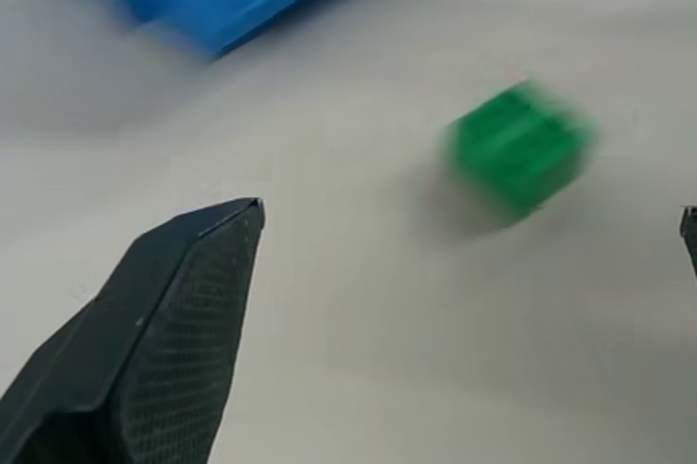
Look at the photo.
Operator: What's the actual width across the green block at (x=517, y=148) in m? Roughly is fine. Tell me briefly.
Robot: roughly 0.04 meters
